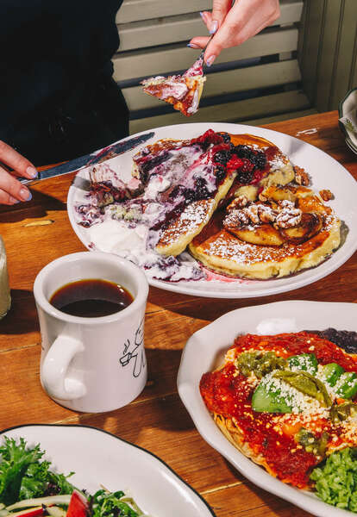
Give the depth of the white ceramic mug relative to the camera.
59.1 centimeters.
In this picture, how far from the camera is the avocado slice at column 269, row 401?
59.5 centimeters.
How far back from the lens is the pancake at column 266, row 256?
75.3 centimeters.
